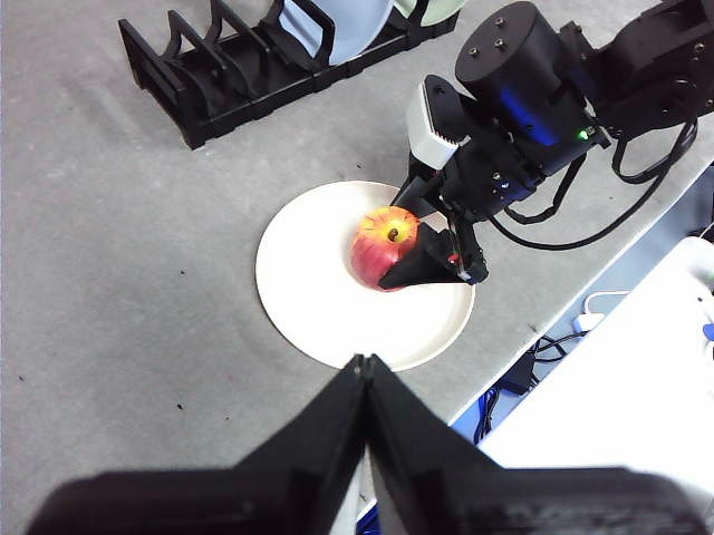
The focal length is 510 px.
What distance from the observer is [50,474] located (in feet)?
1.206

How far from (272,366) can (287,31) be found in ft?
1.346

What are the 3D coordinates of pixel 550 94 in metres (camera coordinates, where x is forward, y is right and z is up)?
(0.313, 0.114, 0.107)

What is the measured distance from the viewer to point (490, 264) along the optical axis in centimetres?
50.9

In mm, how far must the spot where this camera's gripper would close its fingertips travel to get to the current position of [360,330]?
317

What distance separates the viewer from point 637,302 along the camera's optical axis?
514 mm

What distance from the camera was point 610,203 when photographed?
0.571 m

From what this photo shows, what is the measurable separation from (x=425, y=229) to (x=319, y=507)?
372 millimetres

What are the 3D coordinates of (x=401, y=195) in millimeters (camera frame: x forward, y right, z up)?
(466, 33, 67)

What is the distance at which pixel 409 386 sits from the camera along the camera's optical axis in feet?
1.431

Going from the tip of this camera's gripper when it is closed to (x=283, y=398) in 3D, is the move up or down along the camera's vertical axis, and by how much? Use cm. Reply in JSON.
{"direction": "down", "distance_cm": 8.1}

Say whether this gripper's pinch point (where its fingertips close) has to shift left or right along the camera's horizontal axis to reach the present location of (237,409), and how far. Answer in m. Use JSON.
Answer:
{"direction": "left", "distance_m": 0.103}

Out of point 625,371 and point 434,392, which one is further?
point 625,371

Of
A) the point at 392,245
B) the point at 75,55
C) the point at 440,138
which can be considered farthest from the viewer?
the point at 75,55

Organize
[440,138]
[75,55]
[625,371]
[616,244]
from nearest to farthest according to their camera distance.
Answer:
[440,138] < [625,371] < [616,244] < [75,55]

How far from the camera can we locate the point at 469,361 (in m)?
0.454

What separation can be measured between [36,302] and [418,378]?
33.1cm

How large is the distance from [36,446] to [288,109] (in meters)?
0.406

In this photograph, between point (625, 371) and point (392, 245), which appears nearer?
point (392, 245)

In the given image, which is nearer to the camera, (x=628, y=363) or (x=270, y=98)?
(x=628, y=363)

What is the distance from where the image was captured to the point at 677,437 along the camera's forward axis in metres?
0.447

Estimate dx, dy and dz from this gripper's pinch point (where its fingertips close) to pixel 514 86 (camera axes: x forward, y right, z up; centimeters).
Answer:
(17.6, 9.1, 13.7)

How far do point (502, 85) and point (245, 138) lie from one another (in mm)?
324

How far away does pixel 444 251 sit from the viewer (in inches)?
16.30

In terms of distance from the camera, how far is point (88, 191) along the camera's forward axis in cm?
49.2

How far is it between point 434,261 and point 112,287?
28.1cm

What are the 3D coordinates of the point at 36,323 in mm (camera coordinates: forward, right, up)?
(421, -272, -46)
